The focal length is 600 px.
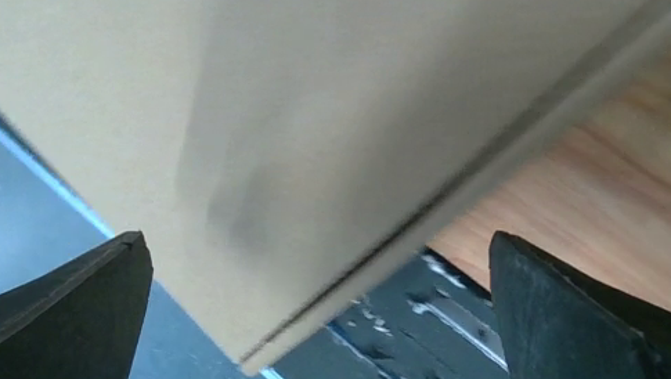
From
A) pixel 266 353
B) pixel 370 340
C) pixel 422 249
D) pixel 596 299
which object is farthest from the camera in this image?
pixel 370 340

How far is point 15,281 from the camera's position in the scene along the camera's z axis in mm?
422

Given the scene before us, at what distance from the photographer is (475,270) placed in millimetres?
201

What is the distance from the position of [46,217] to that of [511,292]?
0.303 metres

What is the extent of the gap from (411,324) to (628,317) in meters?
0.141

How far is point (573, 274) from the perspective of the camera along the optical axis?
112 millimetres

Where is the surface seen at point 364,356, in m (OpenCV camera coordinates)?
(0.012, 0.068, 0.246)

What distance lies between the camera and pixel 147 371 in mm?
365

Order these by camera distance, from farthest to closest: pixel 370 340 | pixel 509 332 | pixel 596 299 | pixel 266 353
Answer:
pixel 370 340
pixel 266 353
pixel 509 332
pixel 596 299

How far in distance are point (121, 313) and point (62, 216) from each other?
0.776ft

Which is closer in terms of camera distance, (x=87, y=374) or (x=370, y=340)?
(x=87, y=374)

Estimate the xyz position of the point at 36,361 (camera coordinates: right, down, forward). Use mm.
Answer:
(-46, 26, 90)

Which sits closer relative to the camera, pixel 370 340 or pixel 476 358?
pixel 476 358

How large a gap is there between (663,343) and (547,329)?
1.24 inches

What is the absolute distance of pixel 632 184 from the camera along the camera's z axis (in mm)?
159

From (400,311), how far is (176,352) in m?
0.164

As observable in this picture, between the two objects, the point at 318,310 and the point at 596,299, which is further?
the point at 318,310

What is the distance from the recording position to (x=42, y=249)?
37.2cm

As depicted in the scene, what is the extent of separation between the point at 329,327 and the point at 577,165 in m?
0.125

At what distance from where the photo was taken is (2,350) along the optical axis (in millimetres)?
81

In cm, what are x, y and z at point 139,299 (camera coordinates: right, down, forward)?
(-4.6, 2.6, 13.9)

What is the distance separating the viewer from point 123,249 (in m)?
0.129

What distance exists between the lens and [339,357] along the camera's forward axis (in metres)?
0.256
